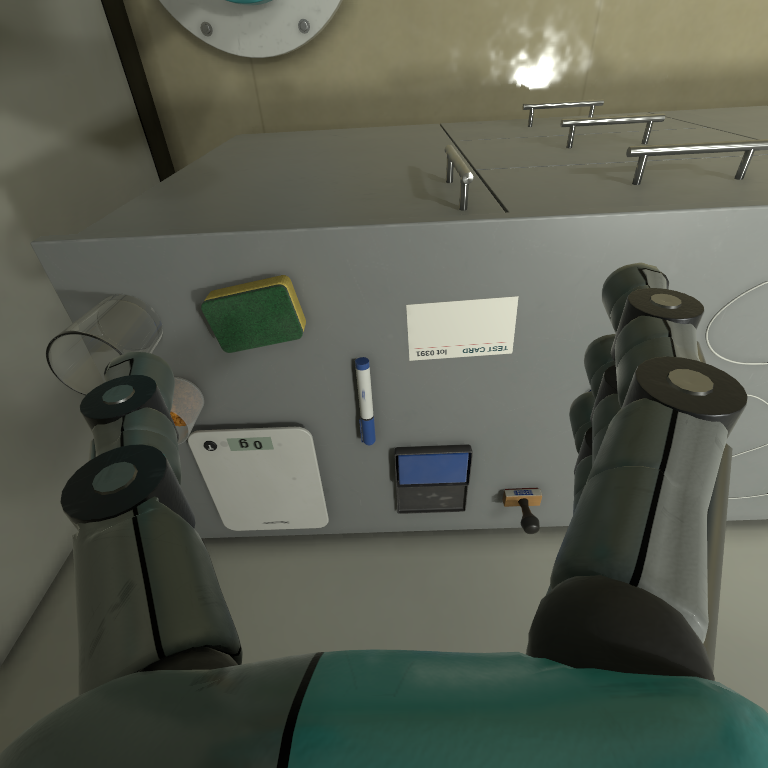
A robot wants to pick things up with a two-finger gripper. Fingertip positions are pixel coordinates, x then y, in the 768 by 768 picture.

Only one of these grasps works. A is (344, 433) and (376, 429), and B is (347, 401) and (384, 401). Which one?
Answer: B

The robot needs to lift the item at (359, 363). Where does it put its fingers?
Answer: [[351, 401], [380, 400]]

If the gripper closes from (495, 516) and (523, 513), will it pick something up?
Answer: No

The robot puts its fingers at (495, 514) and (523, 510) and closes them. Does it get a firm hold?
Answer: No

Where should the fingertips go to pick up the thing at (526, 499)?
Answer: [[509, 517], [545, 509]]

